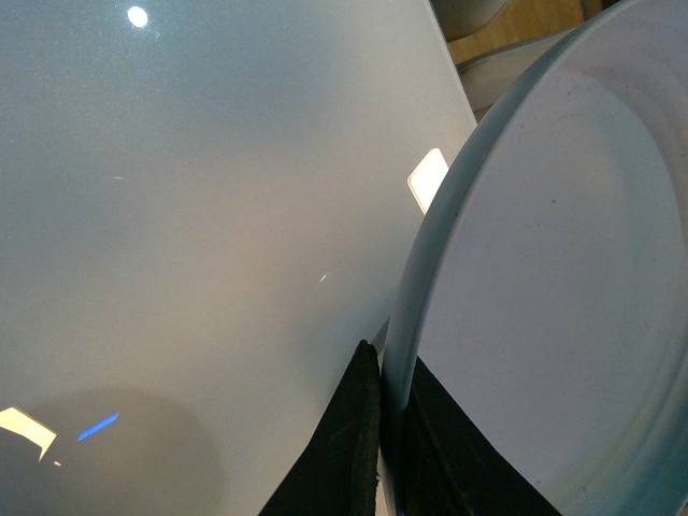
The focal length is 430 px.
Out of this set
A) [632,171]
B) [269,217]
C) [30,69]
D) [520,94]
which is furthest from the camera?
[269,217]

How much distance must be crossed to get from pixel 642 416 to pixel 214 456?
331 millimetres

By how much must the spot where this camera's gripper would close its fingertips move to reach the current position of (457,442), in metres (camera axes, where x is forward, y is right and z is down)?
(-0.033, 0.010, 0.007)

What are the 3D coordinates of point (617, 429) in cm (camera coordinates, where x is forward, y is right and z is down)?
(18.3, 11.9, 7.2)

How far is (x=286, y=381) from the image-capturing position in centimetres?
42.5

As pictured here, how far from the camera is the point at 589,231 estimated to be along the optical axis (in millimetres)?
149

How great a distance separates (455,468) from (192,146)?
0.357 m

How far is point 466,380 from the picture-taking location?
0.123 metres

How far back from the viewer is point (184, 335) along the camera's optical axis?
36.2 cm

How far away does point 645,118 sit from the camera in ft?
0.496

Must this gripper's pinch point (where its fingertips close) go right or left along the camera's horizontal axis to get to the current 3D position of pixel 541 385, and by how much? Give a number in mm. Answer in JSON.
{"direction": "right", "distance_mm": 59}

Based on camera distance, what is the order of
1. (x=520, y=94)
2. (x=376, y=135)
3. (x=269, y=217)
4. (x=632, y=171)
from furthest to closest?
1. (x=376, y=135)
2. (x=269, y=217)
3. (x=632, y=171)
4. (x=520, y=94)

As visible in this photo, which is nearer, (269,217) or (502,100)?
(502,100)

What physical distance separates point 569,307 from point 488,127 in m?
0.089

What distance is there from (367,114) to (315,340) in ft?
0.837

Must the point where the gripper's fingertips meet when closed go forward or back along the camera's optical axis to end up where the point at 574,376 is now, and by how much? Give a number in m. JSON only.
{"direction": "forward", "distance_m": 0.058}

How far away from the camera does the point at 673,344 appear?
7.63 inches

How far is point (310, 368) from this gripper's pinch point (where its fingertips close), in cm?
35.3

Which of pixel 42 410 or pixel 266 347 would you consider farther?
pixel 266 347

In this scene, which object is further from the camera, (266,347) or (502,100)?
(266,347)

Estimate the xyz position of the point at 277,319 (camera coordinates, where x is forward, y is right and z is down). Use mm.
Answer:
(416, -63, 54)

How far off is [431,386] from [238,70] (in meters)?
0.384

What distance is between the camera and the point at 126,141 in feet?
1.088

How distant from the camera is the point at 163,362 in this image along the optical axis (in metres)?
0.352

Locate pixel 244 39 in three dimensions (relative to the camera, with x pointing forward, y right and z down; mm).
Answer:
(392, -91, -207)

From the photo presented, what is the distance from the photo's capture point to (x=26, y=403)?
296 millimetres

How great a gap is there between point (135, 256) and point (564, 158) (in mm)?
312
